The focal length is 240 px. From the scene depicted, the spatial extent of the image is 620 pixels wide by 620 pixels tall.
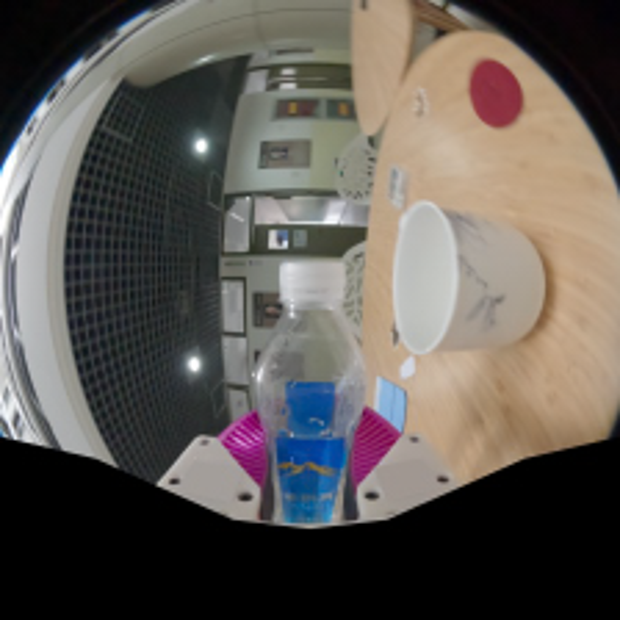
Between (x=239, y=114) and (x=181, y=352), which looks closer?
(x=181, y=352)

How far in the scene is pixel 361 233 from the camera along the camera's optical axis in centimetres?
427.0

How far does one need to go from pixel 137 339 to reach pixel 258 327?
2481mm

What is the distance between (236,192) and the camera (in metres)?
4.11

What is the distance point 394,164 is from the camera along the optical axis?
1.604 feet

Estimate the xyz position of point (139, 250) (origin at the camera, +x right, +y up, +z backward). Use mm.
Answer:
(-1732, 596, -1951)

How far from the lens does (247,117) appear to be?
12.632 feet

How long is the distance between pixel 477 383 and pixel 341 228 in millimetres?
4393

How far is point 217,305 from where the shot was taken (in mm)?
4008

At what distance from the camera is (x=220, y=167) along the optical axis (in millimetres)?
3626

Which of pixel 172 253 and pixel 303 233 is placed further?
pixel 303 233

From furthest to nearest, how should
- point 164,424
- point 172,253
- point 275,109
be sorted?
point 275,109
point 172,253
point 164,424

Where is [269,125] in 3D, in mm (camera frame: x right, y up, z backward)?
(-841, 3797, -3892)

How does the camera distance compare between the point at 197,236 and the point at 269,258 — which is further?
the point at 269,258

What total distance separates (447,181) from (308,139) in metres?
4.88

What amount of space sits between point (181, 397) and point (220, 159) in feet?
13.06

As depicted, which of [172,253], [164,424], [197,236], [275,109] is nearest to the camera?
[164,424]

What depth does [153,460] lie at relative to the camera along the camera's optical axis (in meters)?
1.79

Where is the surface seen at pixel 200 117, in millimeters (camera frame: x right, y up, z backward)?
(-1715, 2993, -2540)

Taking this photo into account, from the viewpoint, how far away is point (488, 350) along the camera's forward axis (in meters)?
0.20

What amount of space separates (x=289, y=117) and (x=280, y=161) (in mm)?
1194

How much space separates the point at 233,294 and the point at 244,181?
2208 millimetres

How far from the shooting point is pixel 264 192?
4155 millimetres
